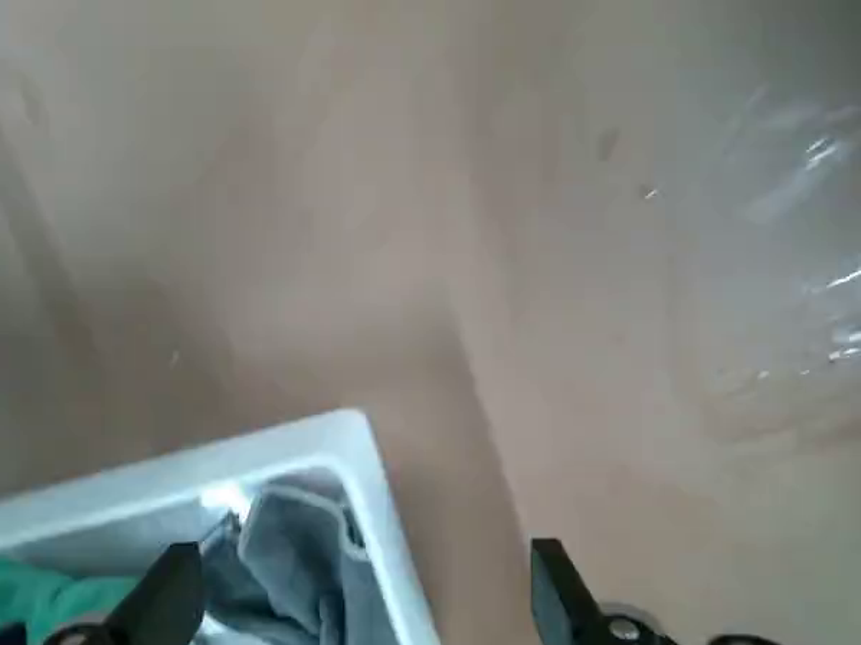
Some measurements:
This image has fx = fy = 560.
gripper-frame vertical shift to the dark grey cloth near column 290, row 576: 0.099m down
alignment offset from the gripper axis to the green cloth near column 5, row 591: 0.235m to the left, 0.115m down
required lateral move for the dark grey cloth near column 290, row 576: Left
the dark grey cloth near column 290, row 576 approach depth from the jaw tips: 0.159m
